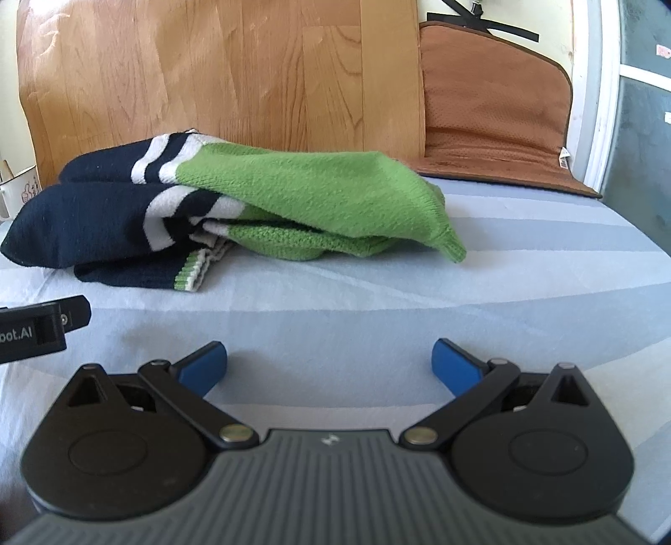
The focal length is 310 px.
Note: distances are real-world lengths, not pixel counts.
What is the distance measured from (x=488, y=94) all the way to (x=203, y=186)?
478 mm

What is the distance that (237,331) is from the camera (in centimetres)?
16.5

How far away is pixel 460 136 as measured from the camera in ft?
1.52

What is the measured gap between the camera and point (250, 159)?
188mm

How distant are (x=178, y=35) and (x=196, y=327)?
49.1 cm

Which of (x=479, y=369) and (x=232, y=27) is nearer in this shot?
(x=479, y=369)

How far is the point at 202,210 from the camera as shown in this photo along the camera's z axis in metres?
0.18

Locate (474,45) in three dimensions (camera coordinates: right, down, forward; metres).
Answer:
(0.221, -0.376, 0.353)

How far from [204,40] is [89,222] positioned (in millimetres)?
383

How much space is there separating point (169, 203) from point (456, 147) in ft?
1.53

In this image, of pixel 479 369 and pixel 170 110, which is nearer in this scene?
pixel 479 369

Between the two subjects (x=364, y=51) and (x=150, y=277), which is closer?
(x=150, y=277)

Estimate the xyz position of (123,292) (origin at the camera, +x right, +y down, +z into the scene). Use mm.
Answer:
(-157, 9, 193)

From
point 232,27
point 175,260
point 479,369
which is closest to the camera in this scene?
point 479,369

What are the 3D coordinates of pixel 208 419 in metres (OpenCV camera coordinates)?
(-0.030, 0.032, 0.063)

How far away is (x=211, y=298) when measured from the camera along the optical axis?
0.625 ft

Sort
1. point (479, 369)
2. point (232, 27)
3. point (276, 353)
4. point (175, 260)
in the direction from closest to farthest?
point (479, 369) → point (276, 353) → point (175, 260) → point (232, 27)

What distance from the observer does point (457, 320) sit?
0.575 feet

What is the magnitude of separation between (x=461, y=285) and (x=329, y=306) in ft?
0.30

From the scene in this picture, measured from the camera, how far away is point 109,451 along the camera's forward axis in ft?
0.14

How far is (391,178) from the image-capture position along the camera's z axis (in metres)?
0.19

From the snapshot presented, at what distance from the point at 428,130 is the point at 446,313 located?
0.40 meters

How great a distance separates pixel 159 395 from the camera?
6.9cm
